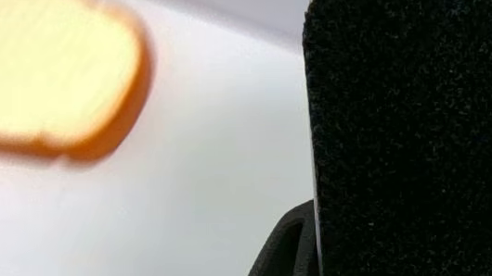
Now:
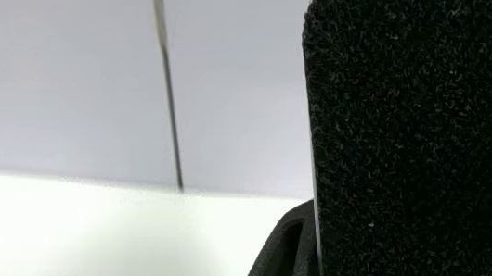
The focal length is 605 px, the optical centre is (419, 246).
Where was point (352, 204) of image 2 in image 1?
on the gripper
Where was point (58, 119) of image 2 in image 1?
out of view
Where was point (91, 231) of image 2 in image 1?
out of view
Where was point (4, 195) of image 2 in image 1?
out of view
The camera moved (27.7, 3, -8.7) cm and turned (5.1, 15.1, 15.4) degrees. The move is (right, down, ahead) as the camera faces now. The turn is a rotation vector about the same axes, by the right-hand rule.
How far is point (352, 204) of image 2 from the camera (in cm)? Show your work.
Match in image 1: it moves with the camera, so can't triangulate
Estimated depth ≈ 9.4 cm
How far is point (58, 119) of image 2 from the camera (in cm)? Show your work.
Match in image 1: out of view, so can't triangulate
Estimated depth ≈ 43.6 cm
